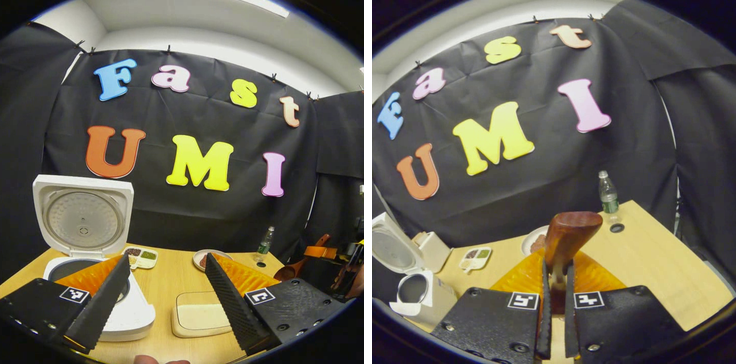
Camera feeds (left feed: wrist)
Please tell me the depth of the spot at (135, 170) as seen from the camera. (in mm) 789mm.
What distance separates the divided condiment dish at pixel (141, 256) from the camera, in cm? 60.5cm.
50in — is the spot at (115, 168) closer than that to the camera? Yes.
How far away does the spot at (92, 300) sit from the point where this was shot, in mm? 57mm.
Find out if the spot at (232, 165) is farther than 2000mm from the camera No.
